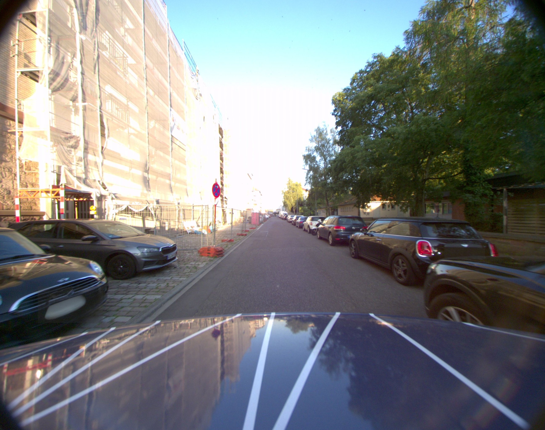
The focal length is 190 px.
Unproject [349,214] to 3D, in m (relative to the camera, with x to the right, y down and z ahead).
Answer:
(15.18, -0.60, 38.46)

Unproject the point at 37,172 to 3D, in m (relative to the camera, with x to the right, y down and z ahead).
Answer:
(-8.98, -1.72, 7.29)

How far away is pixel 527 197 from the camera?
15748mm

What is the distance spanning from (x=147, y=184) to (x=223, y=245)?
20.1 feet

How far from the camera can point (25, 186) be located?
22.9 ft

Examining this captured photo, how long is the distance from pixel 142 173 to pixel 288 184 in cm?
6638

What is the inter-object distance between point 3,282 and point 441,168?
1024 inches

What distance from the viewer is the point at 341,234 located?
8.52 metres

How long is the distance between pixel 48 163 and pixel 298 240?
441 inches

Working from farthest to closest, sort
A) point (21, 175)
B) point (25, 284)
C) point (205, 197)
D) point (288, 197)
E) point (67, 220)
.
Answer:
point (288, 197) → point (205, 197) → point (67, 220) → point (21, 175) → point (25, 284)

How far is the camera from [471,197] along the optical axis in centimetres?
1058

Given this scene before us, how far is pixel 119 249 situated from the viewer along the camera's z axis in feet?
15.0

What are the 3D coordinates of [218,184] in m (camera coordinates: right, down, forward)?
(-7.31, -4.28, 25.35)

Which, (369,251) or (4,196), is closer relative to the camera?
(369,251)

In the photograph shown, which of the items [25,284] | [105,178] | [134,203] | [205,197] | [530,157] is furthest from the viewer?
[205,197]

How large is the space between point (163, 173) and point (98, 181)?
5.01m

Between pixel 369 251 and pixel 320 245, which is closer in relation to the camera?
pixel 369 251

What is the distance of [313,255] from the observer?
749 centimetres

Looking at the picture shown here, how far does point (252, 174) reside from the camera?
75.1m

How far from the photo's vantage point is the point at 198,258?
24.4 ft

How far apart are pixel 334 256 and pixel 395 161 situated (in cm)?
933

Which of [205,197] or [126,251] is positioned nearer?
[126,251]

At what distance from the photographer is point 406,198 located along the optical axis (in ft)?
39.6
